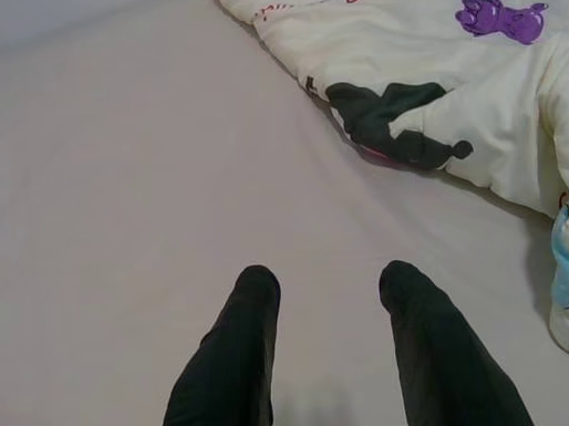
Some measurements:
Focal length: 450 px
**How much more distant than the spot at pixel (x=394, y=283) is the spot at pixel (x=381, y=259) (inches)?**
about 12.4 inches

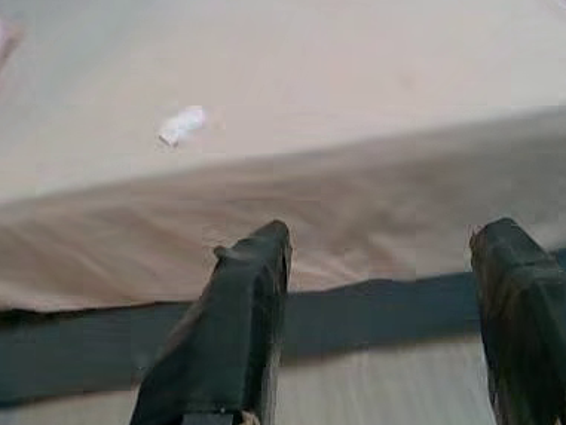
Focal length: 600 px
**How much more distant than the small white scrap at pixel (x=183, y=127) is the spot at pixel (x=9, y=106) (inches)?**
about 5.3 inches

